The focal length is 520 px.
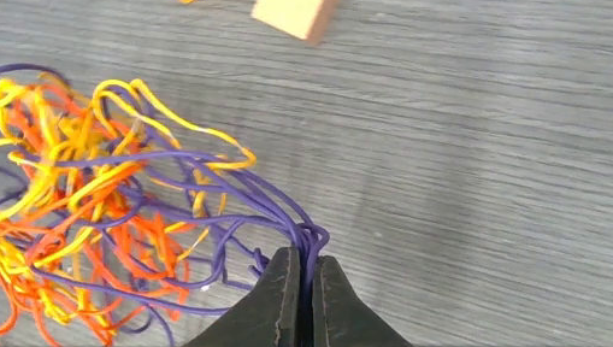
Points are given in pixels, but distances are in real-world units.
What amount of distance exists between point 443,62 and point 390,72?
0.020 metres

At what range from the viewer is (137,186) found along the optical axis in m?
0.225

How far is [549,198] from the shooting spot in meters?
0.173

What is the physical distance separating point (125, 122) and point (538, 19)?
167mm

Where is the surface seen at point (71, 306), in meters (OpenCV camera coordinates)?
(-0.105, 0.060, 0.231)

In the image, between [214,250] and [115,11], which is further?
[115,11]

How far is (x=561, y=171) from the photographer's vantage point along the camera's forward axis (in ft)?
0.565

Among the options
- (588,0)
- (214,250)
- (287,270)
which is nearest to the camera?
(287,270)

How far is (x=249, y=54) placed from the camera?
22.0 cm

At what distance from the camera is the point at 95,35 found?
0.253 m

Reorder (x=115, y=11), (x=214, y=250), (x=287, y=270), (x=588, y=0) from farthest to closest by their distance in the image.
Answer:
(x=115, y=11), (x=214, y=250), (x=588, y=0), (x=287, y=270)

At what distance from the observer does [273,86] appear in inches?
8.47

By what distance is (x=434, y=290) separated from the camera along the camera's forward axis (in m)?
0.188

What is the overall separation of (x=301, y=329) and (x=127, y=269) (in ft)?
0.487

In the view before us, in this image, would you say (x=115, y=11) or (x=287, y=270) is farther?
(x=115, y=11)

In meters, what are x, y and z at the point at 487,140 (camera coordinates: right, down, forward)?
(0.063, -0.011, 0.182)

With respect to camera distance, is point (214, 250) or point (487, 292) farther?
point (214, 250)

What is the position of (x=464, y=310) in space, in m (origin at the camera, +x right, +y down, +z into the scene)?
(0.057, 0.049, 0.184)

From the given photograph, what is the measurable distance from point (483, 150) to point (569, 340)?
0.071 metres

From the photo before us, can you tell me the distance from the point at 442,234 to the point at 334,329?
0.109 m

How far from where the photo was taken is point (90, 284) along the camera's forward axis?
0.224m

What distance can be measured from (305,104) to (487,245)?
88mm

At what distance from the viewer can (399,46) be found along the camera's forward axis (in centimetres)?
19.5
